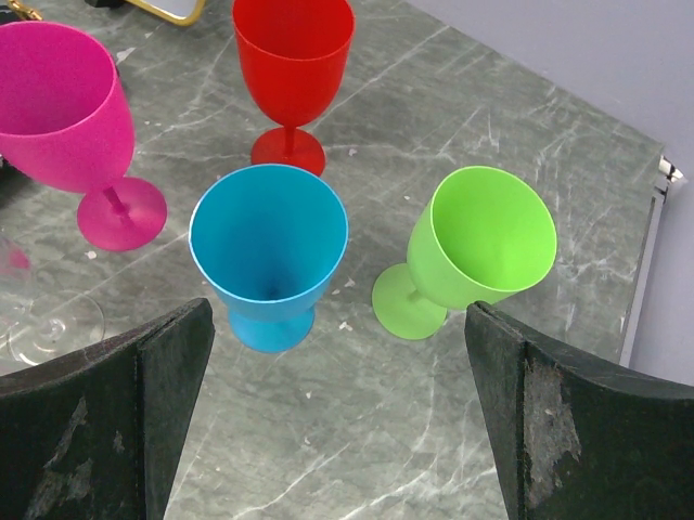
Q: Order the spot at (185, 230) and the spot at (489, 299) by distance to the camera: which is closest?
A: the spot at (489, 299)
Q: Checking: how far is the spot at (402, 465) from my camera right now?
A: 352 mm
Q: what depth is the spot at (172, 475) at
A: 116 mm
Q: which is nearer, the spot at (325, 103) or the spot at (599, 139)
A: the spot at (325, 103)
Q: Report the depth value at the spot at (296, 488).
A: 331 mm
